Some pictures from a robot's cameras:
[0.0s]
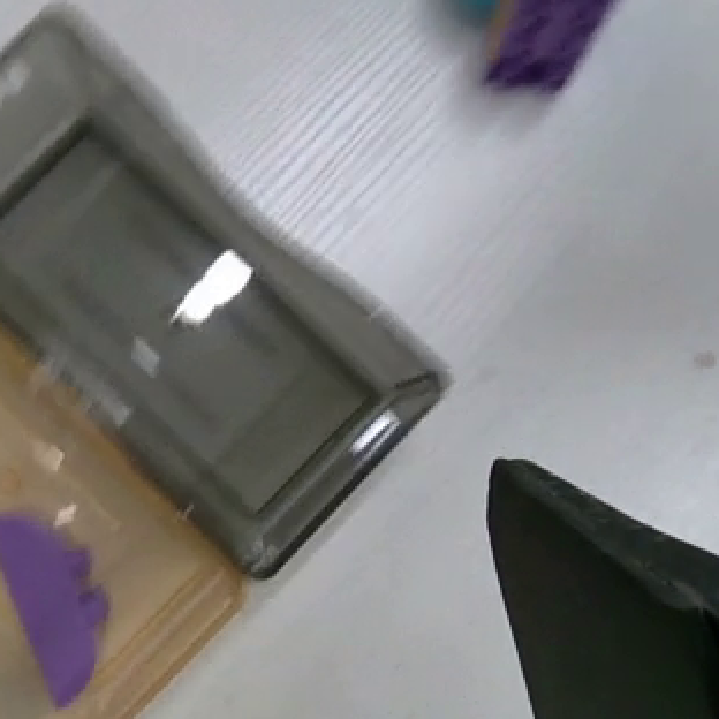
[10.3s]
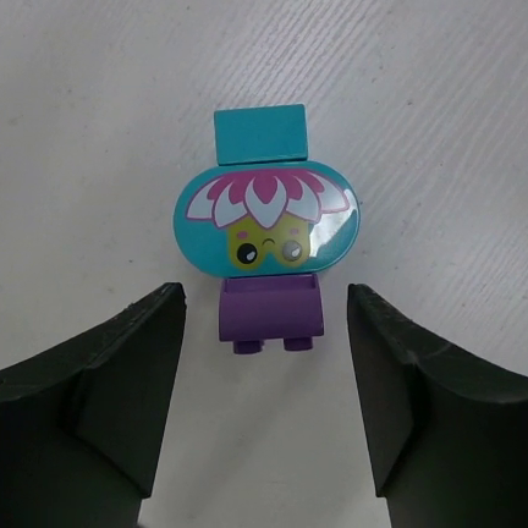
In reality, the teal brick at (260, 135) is 0.8in wide.
